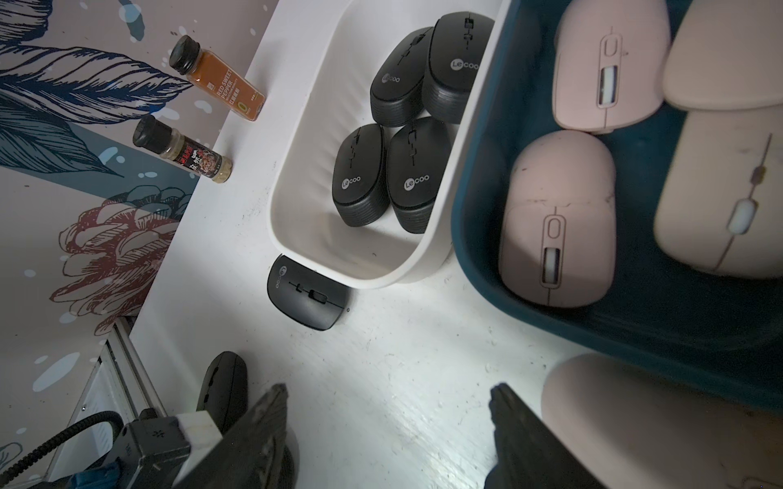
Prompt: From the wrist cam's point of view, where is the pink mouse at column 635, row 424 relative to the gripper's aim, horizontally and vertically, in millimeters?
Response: right 109 mm, then down 34 mm

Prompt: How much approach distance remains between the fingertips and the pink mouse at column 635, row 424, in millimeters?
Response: 13 mm

